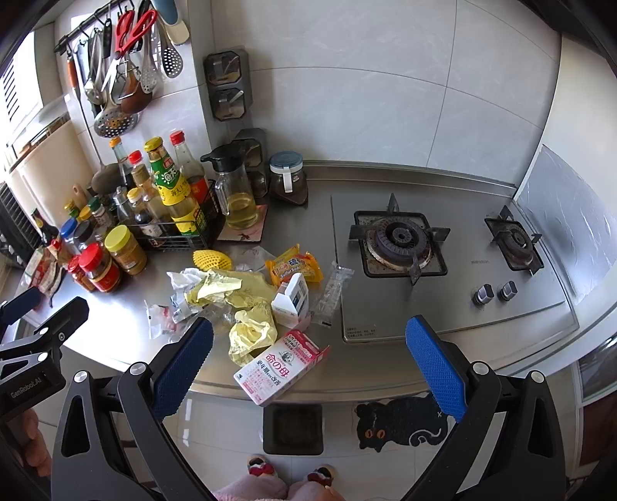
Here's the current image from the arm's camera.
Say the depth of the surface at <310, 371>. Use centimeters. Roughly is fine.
35 cm
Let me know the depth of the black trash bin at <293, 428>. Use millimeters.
717 mm
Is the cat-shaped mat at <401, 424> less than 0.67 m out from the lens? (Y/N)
N
